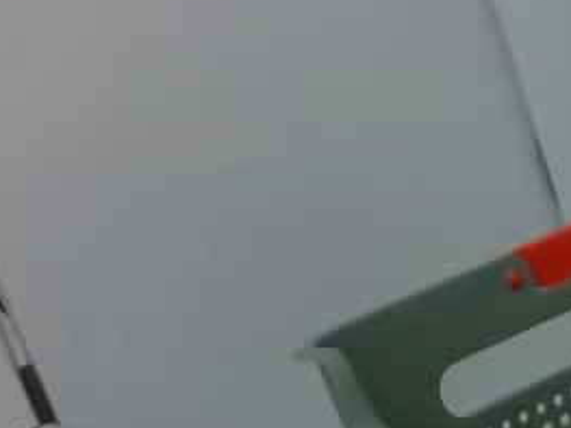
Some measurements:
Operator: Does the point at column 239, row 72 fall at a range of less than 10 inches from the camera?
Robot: no
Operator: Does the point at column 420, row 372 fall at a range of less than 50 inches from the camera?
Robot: yes
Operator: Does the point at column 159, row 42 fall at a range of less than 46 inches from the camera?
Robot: yes
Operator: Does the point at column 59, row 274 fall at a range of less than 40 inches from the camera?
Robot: yes
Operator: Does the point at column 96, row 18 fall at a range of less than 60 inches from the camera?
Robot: yes
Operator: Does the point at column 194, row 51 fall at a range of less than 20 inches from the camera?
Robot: no
